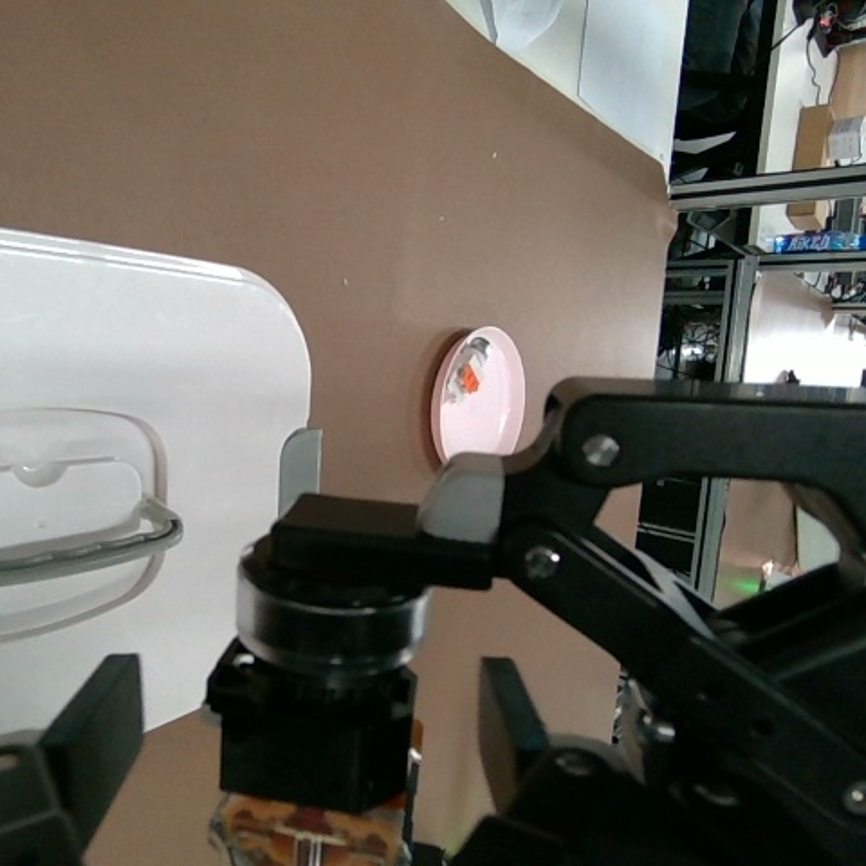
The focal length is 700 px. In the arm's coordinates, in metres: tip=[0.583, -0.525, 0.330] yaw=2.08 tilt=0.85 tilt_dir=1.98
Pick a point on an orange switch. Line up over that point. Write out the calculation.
Orange switch: at (316, 829)
Where the gripper would land: (310, 705)
Gap right in the picture ~ -0.010 m
Gap up in the picture ~ -0.021 m
Picture right, in the arm's axes = (cos(yaw), sin(yaw)) = (cos(2.08), sin(2.08)) = (-0.487, 0.873)
Picture up, in the arm's axes = (-sin(yaw), cos(yaw)) = (-0.873, -0.487)
Move = gap right * picture right + gap up * picture up = -0.010 * (-0.487, 0.873) + (-0.021) * (-0.873, -0.487) = (0.023, 0.001) m
Target = tip + move = (0.583, -0.525) + (0.023, 0.001) = (0.606, -0.524) m
Distance to move = sqrt(0.023**2 + 0.001**2) = 0.023 m
Already lined up (within 0.02 m)? 0.023 >= 0.02, so no
